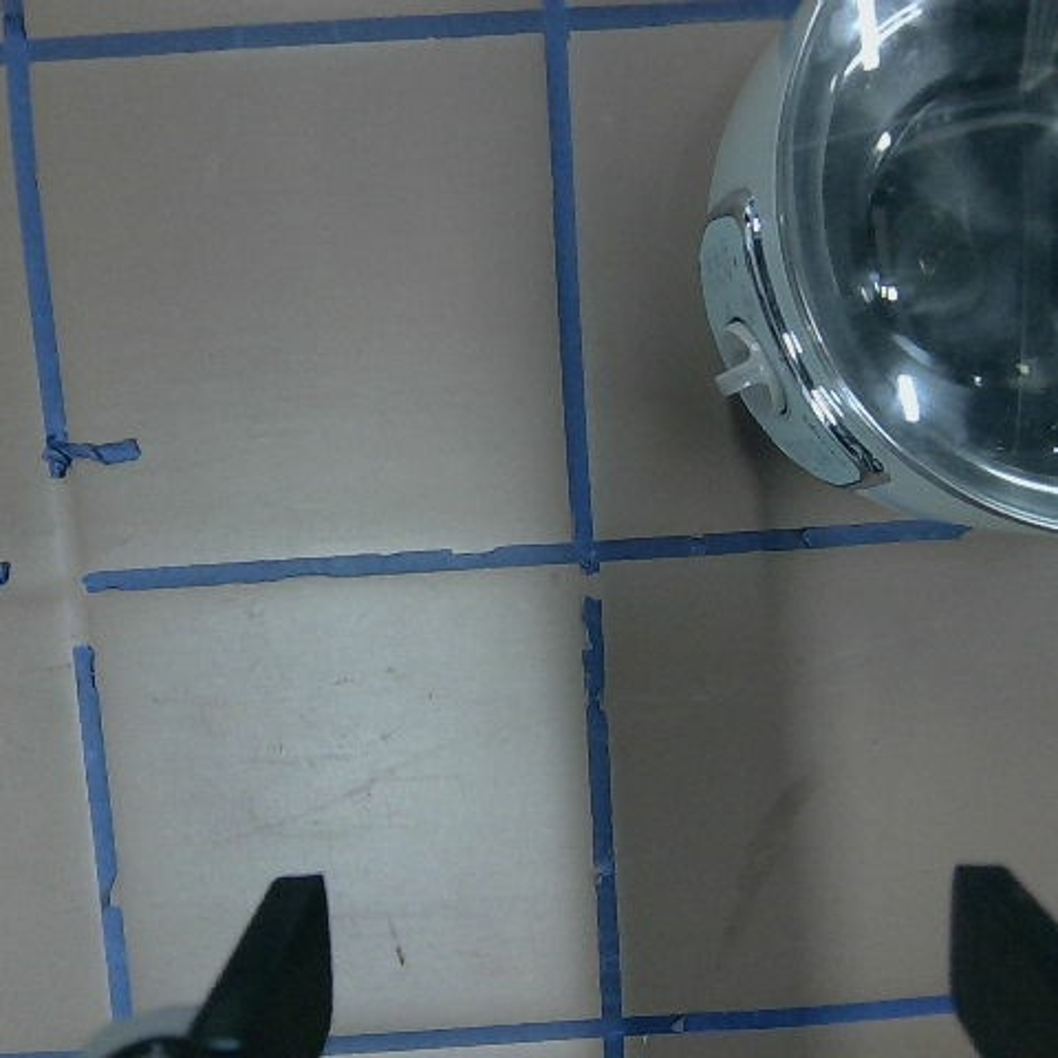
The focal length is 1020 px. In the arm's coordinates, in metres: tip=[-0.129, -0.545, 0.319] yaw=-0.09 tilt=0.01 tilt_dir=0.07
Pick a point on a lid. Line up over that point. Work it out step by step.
Lid: pixel (1015, 177)
Spot straight below the gripper: (571, 582)
Offset right in the picture ≈ 0.175 m
Offset up in the picture ≈ 0.169 m
Picture right, in the arm's axes = (cos(yaw), sin(yaw)) = (cos(-0.09), sin(-0.09)) = (0.996, -0.090)
Picture up, in the arm's axes = (-sin(yaw), cos(yaw)) = (0.090, 0.996)
Move = offset right × picture right + offset up × picture up = 0.175 × (0.996, -0.090) + 0.169 × (0.090, 0.996) = (0.190, 0.153) m
Goal = tip + move = (-0.129, -0.545) + (0.190, 0.153) = (0.061, -0.392) m
Length of the move = √(0.190² + 0.153²) = 0.244 m
Lined up to begin with (within 0.02 m)? 0.244 ≥ 0.02, so no
